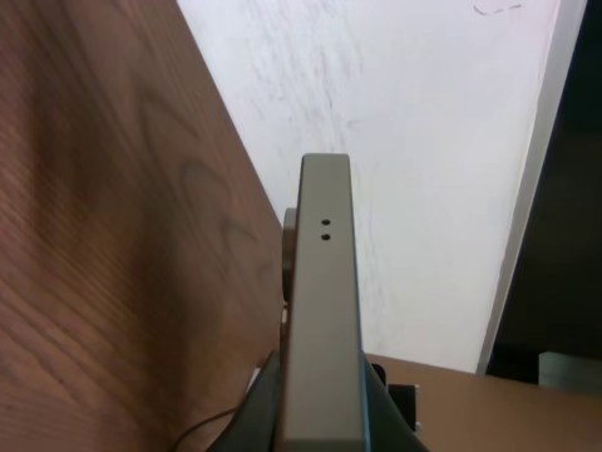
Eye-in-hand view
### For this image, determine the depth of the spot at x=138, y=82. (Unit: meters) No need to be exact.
0.39

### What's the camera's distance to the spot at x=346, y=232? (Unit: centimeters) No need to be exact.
9

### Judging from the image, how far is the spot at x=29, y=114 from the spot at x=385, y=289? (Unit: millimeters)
638

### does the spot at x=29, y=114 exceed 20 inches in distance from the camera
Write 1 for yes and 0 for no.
0

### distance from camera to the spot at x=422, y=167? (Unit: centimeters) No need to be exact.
50

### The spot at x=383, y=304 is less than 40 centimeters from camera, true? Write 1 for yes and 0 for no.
0

